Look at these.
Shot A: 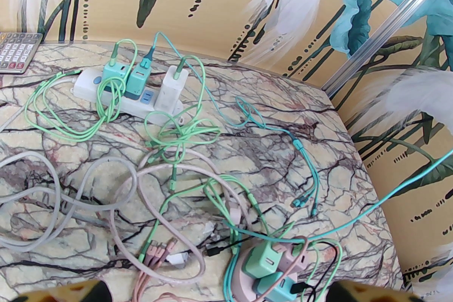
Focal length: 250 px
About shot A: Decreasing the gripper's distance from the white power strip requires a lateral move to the left.
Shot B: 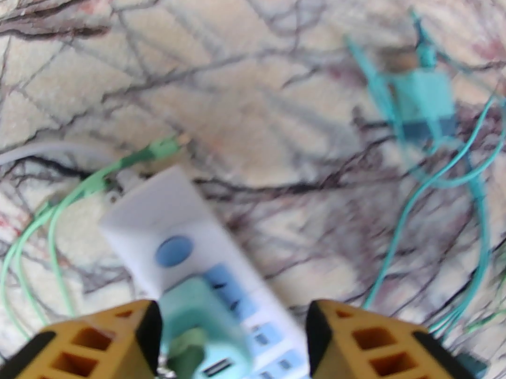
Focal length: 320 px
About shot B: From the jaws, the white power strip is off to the left as seen in the photo.
